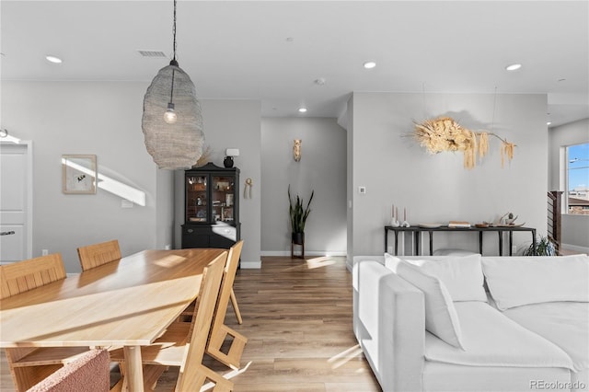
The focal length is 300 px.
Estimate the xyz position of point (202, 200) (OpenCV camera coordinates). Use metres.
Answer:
(-1.48, 0.07, 4.84)

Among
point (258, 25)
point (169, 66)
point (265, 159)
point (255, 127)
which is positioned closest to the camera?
point (169, 66)

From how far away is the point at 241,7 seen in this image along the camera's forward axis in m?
2.61

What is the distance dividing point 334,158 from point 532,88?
3328 mm

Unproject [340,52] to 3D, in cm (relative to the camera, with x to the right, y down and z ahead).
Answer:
(51, -161, 341)

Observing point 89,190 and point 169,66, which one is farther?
point 89,190

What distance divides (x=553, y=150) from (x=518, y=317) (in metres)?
6.85

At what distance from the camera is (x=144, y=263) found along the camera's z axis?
7.45ft

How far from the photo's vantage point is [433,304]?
1.64 meters

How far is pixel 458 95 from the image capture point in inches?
185

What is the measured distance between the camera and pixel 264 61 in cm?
360

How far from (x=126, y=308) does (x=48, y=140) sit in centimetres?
408

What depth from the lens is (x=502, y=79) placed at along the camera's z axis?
13.6ft

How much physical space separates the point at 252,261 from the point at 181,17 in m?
3.56

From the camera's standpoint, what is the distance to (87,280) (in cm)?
180

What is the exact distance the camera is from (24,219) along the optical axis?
13.8ft

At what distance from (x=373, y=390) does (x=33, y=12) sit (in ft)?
13.2

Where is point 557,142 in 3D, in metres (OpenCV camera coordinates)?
(5.88, -1.20, 6.79)

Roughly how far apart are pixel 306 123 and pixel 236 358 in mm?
4904

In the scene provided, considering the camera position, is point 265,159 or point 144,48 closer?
point 144,48

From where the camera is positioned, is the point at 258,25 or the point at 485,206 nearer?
the point at 258,25

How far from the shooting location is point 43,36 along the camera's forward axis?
3066 mm

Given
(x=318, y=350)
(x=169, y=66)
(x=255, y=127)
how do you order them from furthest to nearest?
(x=255, y=127) > (x=318, y=350) > (x=169, y=66)
